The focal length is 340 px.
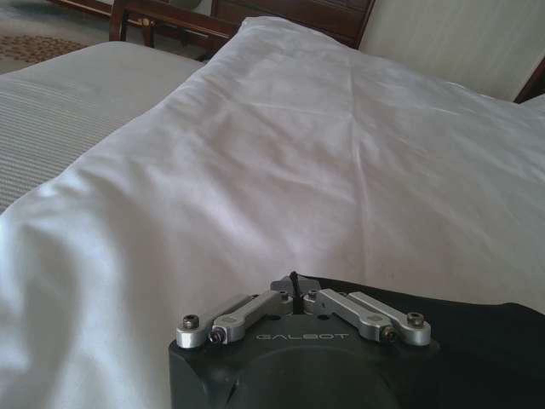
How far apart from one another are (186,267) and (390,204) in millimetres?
231

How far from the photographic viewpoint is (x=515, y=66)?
2875 millimetres

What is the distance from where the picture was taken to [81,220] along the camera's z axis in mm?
251

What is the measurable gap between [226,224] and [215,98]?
0.308 meters

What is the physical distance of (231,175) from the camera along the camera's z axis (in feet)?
1.124

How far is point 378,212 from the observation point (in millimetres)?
341

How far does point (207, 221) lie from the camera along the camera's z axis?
0.935 ft

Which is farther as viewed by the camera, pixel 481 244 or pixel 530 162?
pixel 530 162

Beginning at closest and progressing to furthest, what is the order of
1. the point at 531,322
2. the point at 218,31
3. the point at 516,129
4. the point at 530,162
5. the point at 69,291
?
the point at 69,291, the point at 531,322, the point at 530,162, the point at 516,129, the point at 218,31

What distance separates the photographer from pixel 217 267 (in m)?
0.249

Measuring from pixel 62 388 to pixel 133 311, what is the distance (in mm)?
50

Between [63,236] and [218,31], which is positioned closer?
[63,236]

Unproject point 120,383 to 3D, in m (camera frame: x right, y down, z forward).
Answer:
(-0.077, 0.088, 0.168)

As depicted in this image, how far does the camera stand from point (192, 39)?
299.3 centimetres

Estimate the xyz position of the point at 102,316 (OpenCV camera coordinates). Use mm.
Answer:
(-100, 63, 194)

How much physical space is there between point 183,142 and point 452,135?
20.78 inches

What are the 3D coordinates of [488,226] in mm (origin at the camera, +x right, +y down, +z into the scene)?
(256, 21, 398)

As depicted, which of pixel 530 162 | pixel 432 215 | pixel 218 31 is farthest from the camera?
pixel 218 31

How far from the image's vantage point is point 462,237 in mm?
361

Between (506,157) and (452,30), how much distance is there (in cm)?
279.4

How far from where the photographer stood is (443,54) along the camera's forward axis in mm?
2901

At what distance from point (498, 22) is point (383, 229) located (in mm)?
3338
